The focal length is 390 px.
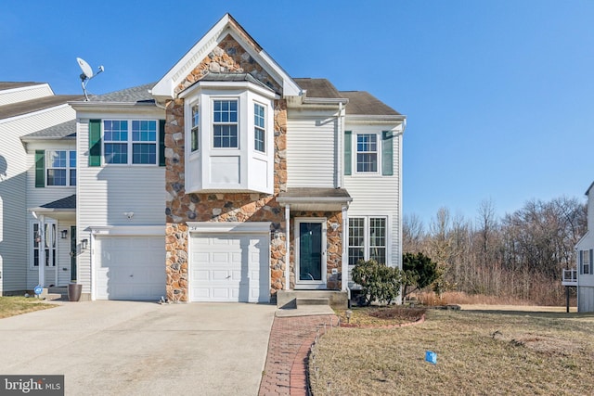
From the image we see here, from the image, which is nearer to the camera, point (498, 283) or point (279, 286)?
point (279, 286)

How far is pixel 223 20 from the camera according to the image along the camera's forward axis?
39.9 feet

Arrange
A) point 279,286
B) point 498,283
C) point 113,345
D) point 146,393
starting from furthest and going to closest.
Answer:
point 498,283
point 279,286
point 113,345
point 146,393

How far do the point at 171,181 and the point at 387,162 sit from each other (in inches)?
290

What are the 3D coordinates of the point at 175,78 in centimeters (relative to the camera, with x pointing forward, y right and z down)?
(1228, -381, -377)

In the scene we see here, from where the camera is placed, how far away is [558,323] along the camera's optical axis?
9562 millimetres

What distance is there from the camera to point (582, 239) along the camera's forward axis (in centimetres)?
2175

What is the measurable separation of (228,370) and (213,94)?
8299 mm

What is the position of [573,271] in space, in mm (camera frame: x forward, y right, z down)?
(22547, 15957, 4237)

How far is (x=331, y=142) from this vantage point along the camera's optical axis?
13.1 m

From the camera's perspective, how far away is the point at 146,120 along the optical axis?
13164 mm

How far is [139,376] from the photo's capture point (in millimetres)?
5344

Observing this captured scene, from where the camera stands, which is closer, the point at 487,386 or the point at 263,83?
the point at 487,386

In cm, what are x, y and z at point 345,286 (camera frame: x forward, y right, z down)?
(1220, 152, 276)

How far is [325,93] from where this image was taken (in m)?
13.6

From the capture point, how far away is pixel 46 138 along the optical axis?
15.8 meters

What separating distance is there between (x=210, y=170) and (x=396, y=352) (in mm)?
7485

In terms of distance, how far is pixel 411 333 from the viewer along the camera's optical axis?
7.82m

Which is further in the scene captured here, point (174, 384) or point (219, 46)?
point (219, 46)

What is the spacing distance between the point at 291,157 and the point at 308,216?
2079mm

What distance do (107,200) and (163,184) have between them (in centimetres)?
195

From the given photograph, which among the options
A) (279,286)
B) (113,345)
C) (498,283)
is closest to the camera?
(113,345)

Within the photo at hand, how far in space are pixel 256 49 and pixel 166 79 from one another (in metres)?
2.94
